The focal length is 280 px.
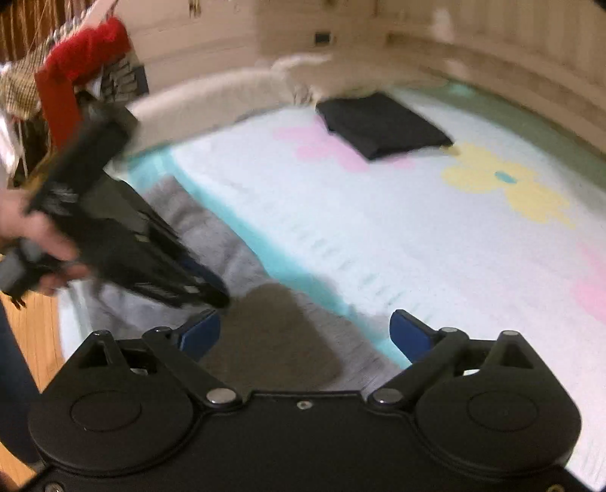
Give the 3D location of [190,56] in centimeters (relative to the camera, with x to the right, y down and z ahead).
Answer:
(-35.9, -62.5, 68.6)

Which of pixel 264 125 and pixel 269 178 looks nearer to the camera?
pixel 269 178

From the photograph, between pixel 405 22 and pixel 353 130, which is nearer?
pixel 353 130

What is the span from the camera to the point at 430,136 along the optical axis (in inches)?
20.64

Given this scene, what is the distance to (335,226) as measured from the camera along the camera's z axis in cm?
37.9

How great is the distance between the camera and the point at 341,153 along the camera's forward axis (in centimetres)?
52.6

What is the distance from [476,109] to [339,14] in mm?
667

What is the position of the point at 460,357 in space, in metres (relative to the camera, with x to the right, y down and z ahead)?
(0.051, 0.034, 0.079)

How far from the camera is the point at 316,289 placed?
0.307 metres

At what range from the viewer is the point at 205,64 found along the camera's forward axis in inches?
28.79

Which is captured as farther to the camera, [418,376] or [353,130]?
[353,130]

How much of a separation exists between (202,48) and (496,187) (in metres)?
0.907

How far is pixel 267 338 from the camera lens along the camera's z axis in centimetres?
24.0

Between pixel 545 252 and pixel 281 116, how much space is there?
2.184 feet

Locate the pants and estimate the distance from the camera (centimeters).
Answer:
(265, 341), 23.8 centimeters

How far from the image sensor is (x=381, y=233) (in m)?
0.367

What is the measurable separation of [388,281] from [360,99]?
0.566m

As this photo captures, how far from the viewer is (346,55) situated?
3.086ft
